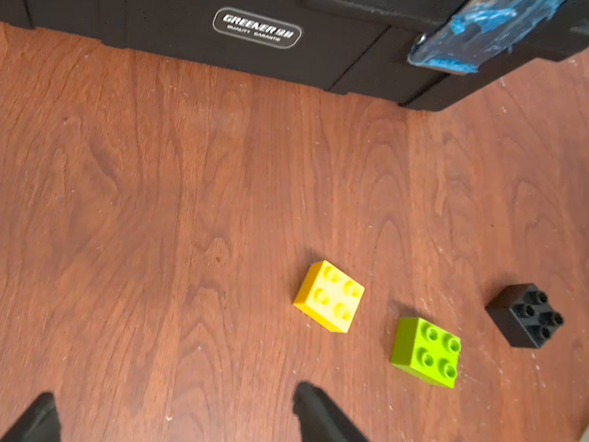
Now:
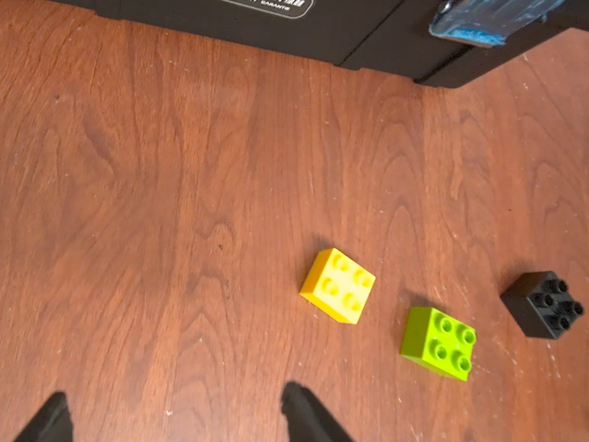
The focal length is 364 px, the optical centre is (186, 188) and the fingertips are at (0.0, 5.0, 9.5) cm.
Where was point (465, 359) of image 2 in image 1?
[452, 367]
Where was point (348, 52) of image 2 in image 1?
[335, 79]
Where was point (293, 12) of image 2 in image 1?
[284, 43]
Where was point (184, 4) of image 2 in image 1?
[183, 35]
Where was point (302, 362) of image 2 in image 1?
[296, 370]
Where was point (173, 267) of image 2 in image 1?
[173, 278]
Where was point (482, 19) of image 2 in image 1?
[454, 50]
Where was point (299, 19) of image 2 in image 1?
[289, 49]
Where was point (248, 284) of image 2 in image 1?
[244, 295]
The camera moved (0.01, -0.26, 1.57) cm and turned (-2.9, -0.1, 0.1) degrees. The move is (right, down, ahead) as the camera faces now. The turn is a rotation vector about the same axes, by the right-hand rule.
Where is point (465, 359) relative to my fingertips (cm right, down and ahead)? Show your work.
Match in image 1: (452, 367)
Lens distortion: small
Without the rotation = (452, 367) rotated by (2.9, 0.1, -0.1) degrees = (447, 344)
Disparity in x = 447 - 465 = -18 px
Pixels from centre = 447 - 186 = 261 px
Depth = (focal length × move right - pixels from centre × move ahead) / disparity = (364 × 0.01 - 261 × 1.57) / (-18) = (3.64 - 409.77) / (-18) = -406.13 / (-18) = 22.6 cm
Right of the camera ≈ 17.5 cm
Down from the camera ≈ 10.0 cm
Offset = (right, down, depth) - fingertips = (17.5, 10.0, 22.6) - (0.0, 5.0, 9.5) = (17.5, 5.0, 13.1) cm
Between the fingers? no
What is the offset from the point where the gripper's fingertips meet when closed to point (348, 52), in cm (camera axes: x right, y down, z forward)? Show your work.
Match in image 1: (335, 79)
Lens distortion: small, but non-square pixels can throw off triangulation
Depth ≈ 26.2 cm
Right of the camera ≈ 11.7 cm
Down from the camera ≈ -9.1 cm
Offset = (right, down, depth) - fingertips = (11.7, -9.1, 26.2) - (0.0, 5.0, 9.5) = (11.7, -14.1, 16.7) cm
Between the fingers? no
